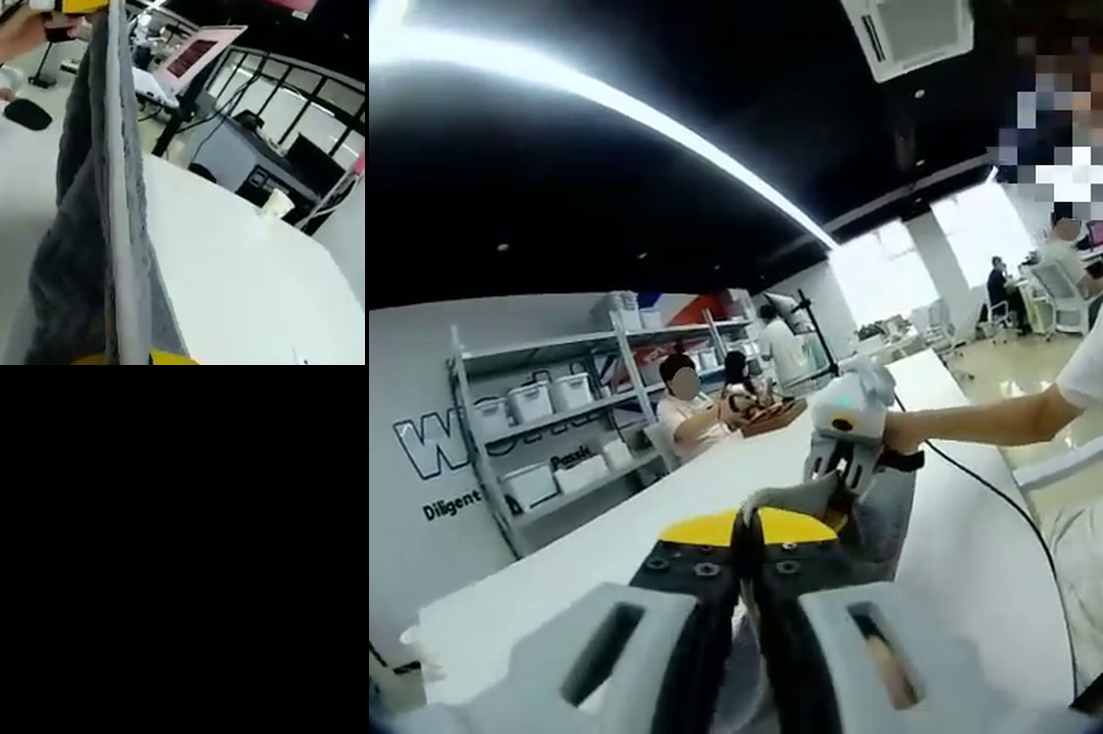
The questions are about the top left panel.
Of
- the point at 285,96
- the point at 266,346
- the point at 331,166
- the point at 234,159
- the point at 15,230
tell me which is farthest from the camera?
the point at 285,96

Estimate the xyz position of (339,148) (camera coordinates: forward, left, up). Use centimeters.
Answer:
(339.9, -230.6, 59.6)

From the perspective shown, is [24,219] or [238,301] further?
[238,301]

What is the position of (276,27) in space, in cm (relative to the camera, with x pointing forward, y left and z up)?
(409.5, -183.2, 290.6)

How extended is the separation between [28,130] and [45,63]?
3.441 meters

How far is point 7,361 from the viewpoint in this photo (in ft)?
0.412

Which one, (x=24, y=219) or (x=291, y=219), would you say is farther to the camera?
(x=291, y=219)

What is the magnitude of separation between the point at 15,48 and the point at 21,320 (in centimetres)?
30.3

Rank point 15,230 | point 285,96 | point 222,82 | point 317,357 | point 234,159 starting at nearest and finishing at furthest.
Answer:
point 15,230
point 317,357
point 234,159
point 285,96
point 222,82

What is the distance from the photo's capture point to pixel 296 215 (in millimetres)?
2551

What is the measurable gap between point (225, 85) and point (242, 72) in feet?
1.789

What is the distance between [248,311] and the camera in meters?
0.344

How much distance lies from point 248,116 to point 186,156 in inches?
40.98

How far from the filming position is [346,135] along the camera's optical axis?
10.972 ft

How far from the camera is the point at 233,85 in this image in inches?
235.99

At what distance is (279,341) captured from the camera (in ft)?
1.062

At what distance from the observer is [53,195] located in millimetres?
310

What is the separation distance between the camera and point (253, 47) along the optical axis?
563.8cm

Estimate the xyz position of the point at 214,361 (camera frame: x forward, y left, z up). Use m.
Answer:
(0.236, -0.043, -0.187)

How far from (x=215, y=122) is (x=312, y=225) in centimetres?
148.0

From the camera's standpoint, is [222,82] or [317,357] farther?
[222,82]

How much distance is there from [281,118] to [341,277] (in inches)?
168.93

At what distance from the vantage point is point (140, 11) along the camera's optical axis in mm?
5404
